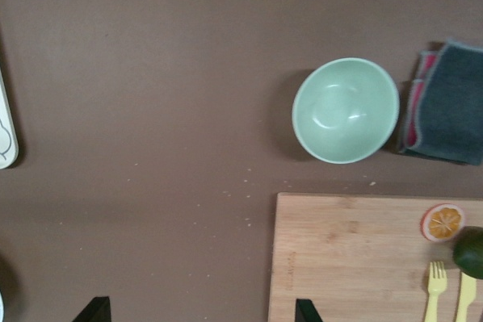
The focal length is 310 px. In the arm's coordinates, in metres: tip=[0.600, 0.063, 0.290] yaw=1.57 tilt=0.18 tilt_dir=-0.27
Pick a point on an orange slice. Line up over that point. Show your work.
Orange slice: pixel (444, 219)
Where the gripper would land: (226, 175)
Error right in the picture ≈ 0.303 m
Error up in the picture ≈ -0.060 m
Picture right, in the arm's axes = (cos(yaw), sin(yaw)) = (cos(1.57), sin(1.57)) = (0.001, 1.000)
Picture up, in the arm's axes = (-sin(yaw), cos(yaw)) = (-1.000, 0.001)
Move = error right × picture right + error up × picture up = 0.303 × (0.001, 1.000) + (-0.060) × (-1.000, 0.001) = (0.060, 0.303) m
Goal = tip + move = (0.600, 0.063) + (0.060, 0.303) = (0.660, 0.366) m
Distance to move = √(0.060² + 0.303²) = 0.309 m
Lined up to begin with (within 0.02 m)? 0.309 ≥ 0.02, so no
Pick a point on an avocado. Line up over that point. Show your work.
Avocado: pixel (468, 252)
Where the gripper would land: (226, 175)
Error right in the picture ≈ 0.316 m
Error up in the picture ≈ -0.090 m
Picture right, in the arm's axes = (cos(yaw), sin(yaw)) = (cos(1.57), sin(1.57)) = (0.001, 1.000)
Picture up, in the arm's axes = (-sin(yaw), cos(yaw)) = (-1.000, 0.001)
Move = error right × picture right + error up × picture up = 0.316 × (0.001, 1.000) + (-0.090) × (-1.000, 0.001) = (0.090, 0.316) m
Goal = tip + move = (0.600, 0.063) + (0.090, 0.316) = (0.690, 0.379) m
Distance to move = √(0.090² + 0.316²) = 0.329 m
Lined up to begin with (within 0.02 m)? 0.329 ≥ 0.02, so no
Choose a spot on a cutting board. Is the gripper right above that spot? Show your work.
Cutting board: pixel (354, 255)
Where the gripper would land: (226, 175)
Error right in the picture ≈ 0.189 m
Error up in the picture ≈ -0.119 m
Picture right, in the arm's axes = (cos(yaw), sin(yaw)) = (cos(1.57), sin(1.57)) = (0.001, 1.000)
Picture up, in the arm's axes = (-sin(yaw), cos(yaw)) = (-1.000, 0.001)
Move = error right × picture right + error up × picture up = 0.189 × (0.001, 1.000) + (-0.119) × (-1.000, 0.001) = (0.119, 0.189) m
Goal = tip + move = (0.600, 0.063) + (0.119, 0.189) = (0.719, 0.252) m
Distance to move = √(0.119² + 0.189²) = 0.223 m
Lined up (within 0.02 m)? 0.223 ≥ 0.02, so no
